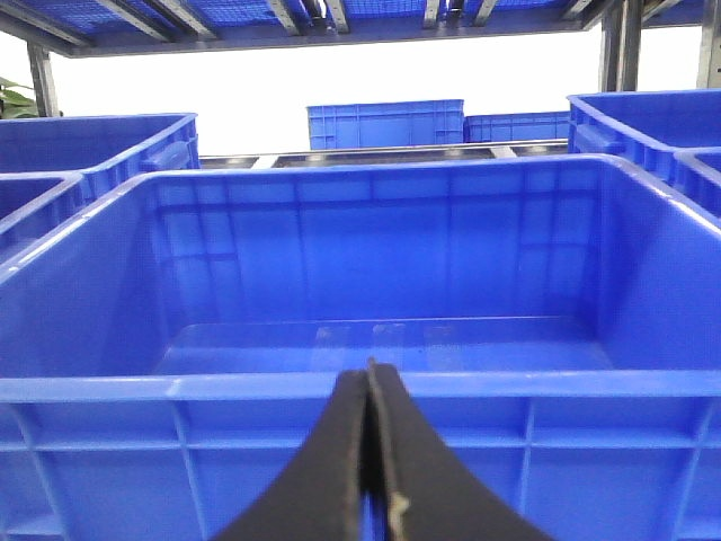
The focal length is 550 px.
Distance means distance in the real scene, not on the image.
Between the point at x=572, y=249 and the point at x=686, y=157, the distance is 11.7 centimeters.
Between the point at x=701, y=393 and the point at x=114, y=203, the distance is 41.1 centimeters.
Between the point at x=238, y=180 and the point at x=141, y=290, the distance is 12.6 centimeters.
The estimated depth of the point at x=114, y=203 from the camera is 44.1 centimeters.
